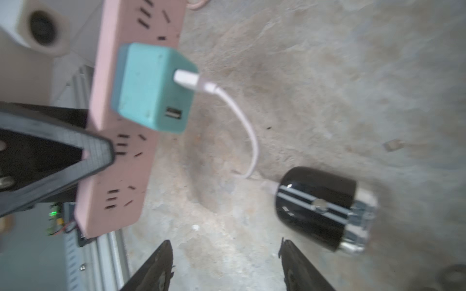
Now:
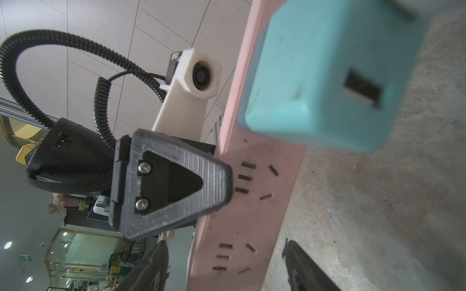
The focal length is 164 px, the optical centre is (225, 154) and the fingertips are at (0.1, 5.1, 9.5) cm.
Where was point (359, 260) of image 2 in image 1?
[197, 194]
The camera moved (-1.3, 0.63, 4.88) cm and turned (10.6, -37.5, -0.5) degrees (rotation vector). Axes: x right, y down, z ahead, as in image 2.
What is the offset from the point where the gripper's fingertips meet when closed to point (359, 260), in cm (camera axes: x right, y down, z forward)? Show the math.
In image 1: (197, 194)
Lens distortion: small
Corrected for the turn = (197, 194) rotated by (-10.6, 37.5, 0.5) degrees = (313, 236)
Disparity in x = 313 − 359 = -46 px
Pixels from centre = 313 − 225 = 88 px
Depth = (focal length × move right − pixels from centre × move ahead) ÷ disparity = (164 × (-1.3) − 88 × 4.88) ÷ (-46) = (-213.2 − 429.44) ÷ (-46) = -642.64 ÷ (-46) = 14.0 cm
Right of the camera ≈ 11.5 cm
Down from the camera ≈ 8.5 cm
Offset = (right, down, depth) − fingertips = (11.5, 8.5, 14.0) − (0.1, 5.1, 9.5) = (11.4, 3.4, 4.5) cm
Is that point where the fingertips would close? no
